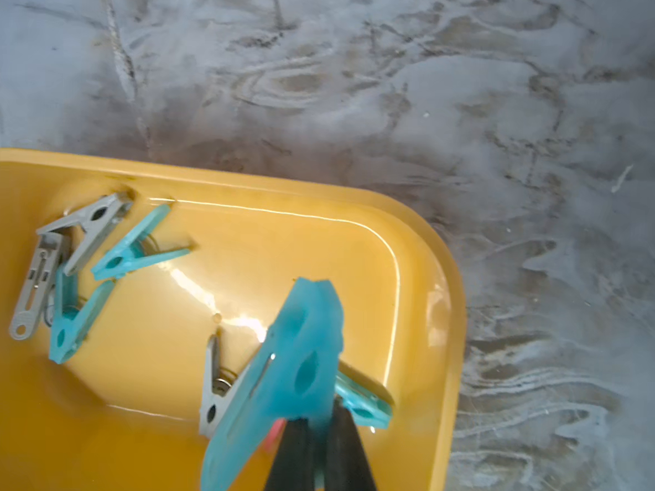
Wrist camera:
How much farther the spot at pixel <482, 105> is than the teal clothespin near <291, 374> from the camera: 4.5 inches.
Of the spot at pixel <604, 51> and the spot at pixel <538, 442>, the one with the larger depth is the spot at pixel <538, 442>.
The spot at pixel <128, 204> sits 8.5 inches from the camera.
The estimated depth of the spot at pixel <144, 66> from the camera is 8.3 inches.
